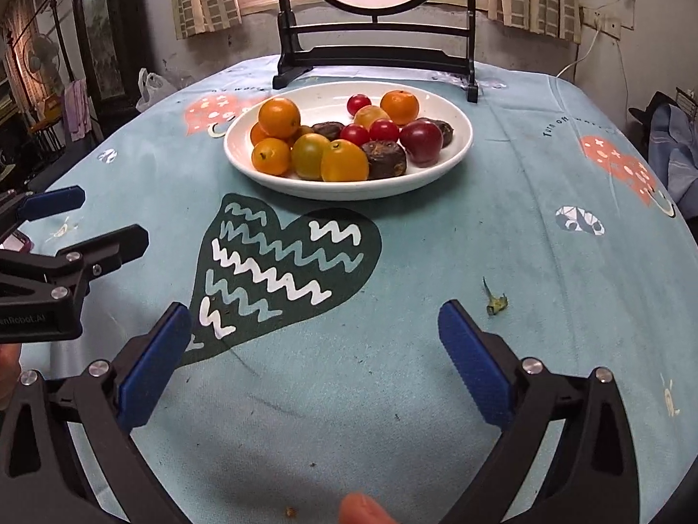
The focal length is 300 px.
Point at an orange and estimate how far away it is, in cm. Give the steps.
Location: (277, 117)
Opposite edges: (265, 131), (294, 103)
Span in the image = sqrt((294 - 265)^2 + (131 - 103)^2) = 40 px
Real span ≈ 3.5 cm
Distance = focal length * real span / span in the image = 300 * 3.5 / 40 = 26.2 cm
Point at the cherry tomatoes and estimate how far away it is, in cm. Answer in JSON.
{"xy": [384, 129], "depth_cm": 26.0}
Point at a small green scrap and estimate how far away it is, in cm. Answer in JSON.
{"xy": [496, 302], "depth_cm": 15.0}
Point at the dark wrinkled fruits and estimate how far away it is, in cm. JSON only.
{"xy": [387, 158], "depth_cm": 23.0}
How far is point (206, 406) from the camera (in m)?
0.129
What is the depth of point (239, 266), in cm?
20.7
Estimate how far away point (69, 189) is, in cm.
16.7
